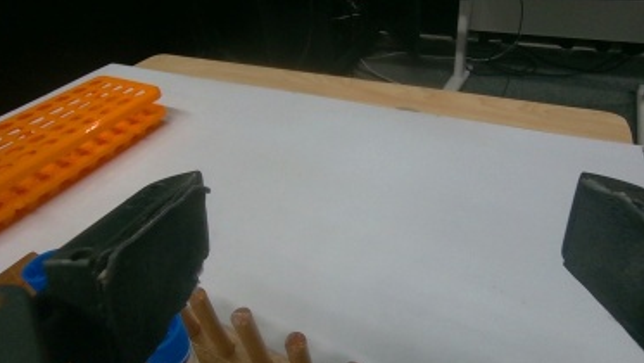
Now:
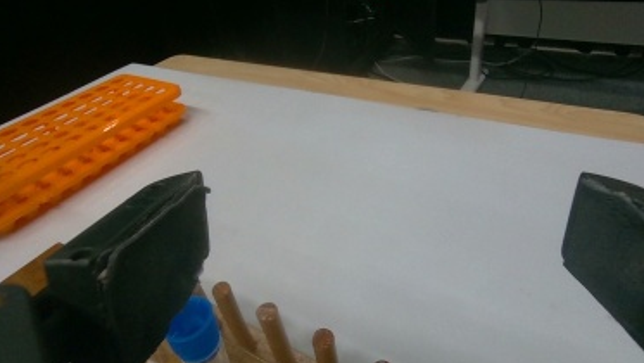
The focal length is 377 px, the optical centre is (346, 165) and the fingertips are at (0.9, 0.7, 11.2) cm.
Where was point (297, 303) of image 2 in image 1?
[281, 306]
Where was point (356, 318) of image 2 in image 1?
[342, 321]
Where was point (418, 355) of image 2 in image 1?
[406, 359]
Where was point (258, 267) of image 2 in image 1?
[239, 270]
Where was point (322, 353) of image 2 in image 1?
[294, 356]
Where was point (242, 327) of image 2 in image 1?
[220, 331]
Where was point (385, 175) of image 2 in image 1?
[367, 176]
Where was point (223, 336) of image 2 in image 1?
[198, 342]
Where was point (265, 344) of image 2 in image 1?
[241, 348]
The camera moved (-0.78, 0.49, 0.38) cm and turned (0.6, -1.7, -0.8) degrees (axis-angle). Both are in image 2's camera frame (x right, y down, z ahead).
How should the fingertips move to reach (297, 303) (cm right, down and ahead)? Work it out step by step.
Same point in image 1: (281, 306)
Lens distortion: small
Without the rotation = (281, 306) rotated by (-0.6, 1.7, 0.8) degrees = (290, 309)
Parallax in x = 290 - 297 = -7 px, too small to triangulate
Estimated depth: about 26.2 cm
Right of the camera = (x - centre x) * depth / focal length = (297 - 346) * 26.2 / 377 = -3.4 cm
Down from the camera = (y - centre y) * depth / focal length = (303 - 165) * 26.2 / 377 = 9.6 cm
Offset = (right, down, depth) - fingertips = (-3.4, 9.6, 26.2) - (0.9, 0.7, 11.2) = (-4.3, 8.9, 15.0) cm
Between the fingers? no
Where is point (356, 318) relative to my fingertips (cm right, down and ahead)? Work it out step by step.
Same point in image 1: (342, 321)
Lens distortion: small
Without the rotation = (342, 321) rotated by (-0.6, 1.7, 0.8) degrees = (351, 326)
Parallax in y = 326 - 318 = 8 px, too small to triangulate
Estimated depth: about 24.8 cm
Right of the camera = (x - centre x) * depth / focal length = (356 - 346) * 24.8 / 377 = 0.7 cm
Down from the camera = (y - centre y) * depth / focal length = (318 - 165) * 24.8 / 377 = 10.1 cm
Offset = (right, down, depth) - fingertips = (0.7, 10.1, 24.8) - (0.9, 0.7, 11.2) = (-0.2, 9.4, 13.6) cm
Between the fingers? no
